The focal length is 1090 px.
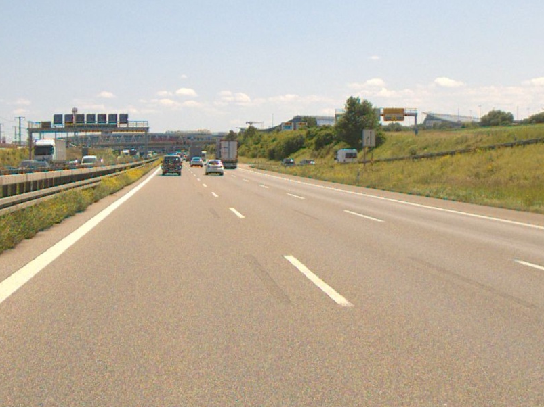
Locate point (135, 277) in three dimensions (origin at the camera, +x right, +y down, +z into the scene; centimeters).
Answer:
(-176, 92, 1411)

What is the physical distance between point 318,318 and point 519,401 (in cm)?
379

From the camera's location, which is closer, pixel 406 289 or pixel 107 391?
pixel 107 391

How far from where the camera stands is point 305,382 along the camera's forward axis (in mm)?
7618

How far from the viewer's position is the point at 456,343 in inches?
372

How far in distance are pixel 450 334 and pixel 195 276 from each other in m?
5.20

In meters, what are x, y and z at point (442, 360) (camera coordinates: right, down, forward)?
(1.32, 1.16, 8.68)

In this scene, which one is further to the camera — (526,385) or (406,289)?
(406,289)

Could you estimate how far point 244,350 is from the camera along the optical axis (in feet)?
29.5

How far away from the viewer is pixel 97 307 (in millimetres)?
11291

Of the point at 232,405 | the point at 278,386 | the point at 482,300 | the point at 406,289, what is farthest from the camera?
the point at 406,289

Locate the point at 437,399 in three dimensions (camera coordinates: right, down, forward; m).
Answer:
(1.07, 1.21, 7.24)

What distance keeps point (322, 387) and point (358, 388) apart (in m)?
0.25

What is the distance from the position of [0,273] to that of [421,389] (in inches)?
327

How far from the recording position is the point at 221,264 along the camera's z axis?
16276 millimetres

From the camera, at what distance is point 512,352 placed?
901cm

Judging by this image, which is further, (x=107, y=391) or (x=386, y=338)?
(x=386, y=338)

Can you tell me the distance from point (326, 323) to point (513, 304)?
270cm

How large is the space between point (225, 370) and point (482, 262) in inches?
395

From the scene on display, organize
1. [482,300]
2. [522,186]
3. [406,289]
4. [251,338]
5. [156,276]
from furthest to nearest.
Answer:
[522,186], [156,276], [406,289], [482,300], [251,338]

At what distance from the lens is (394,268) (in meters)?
15.9

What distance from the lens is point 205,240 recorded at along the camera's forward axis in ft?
68.5

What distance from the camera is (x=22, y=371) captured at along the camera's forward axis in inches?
310
